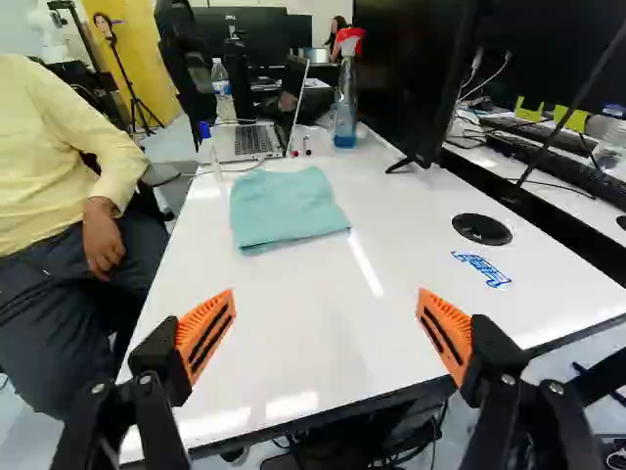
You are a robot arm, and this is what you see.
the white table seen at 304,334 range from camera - 24 centimetres
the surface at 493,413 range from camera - 9 centimetres
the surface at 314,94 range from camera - 90 centimetres
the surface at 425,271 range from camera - 31 centimetres
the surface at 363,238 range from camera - 36 centimetres
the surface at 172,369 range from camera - 11 centimetres
